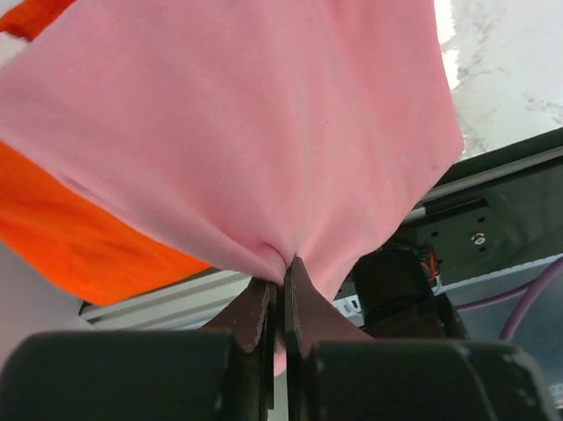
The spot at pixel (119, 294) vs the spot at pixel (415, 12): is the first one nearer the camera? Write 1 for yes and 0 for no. 0
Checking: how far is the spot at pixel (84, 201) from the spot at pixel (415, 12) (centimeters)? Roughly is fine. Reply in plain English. Just about 25 centimetres.
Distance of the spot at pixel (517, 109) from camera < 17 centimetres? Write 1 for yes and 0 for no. 0
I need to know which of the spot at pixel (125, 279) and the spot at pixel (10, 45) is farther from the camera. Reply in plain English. It would be the spot at pixel (125, 279).
